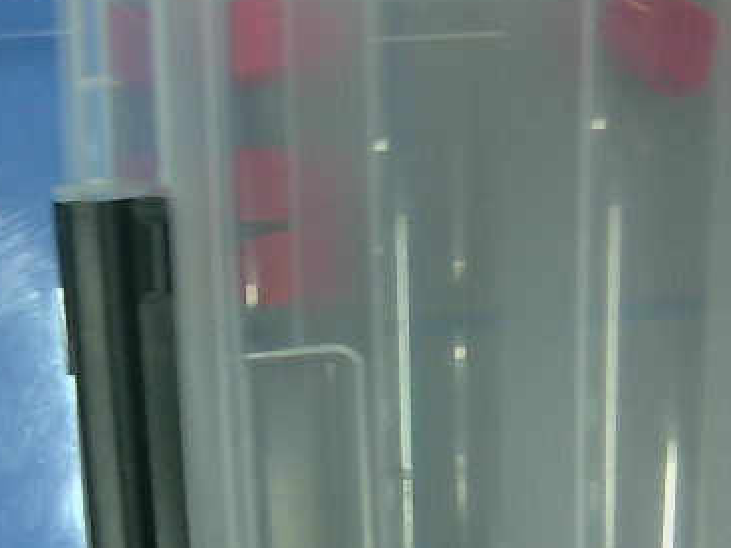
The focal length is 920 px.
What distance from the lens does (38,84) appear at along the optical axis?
16.28 inches

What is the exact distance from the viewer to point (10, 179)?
41.6 cm

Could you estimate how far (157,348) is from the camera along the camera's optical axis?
264mm

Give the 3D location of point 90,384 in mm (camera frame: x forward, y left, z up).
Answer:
(256, 78, -31)

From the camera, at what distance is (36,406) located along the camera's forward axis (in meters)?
0.426

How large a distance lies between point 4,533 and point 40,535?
0.057 feet

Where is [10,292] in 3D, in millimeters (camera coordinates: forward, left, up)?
(421, 166, -8)

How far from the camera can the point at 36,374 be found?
0.425 meters

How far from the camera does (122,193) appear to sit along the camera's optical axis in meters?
0.260

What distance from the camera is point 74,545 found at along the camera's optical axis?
0.433m

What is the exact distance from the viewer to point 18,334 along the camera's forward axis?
0.422m

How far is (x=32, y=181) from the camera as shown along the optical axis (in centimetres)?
41.8

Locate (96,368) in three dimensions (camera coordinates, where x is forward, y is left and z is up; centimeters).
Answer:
(25.5, 7.6, -2.7)
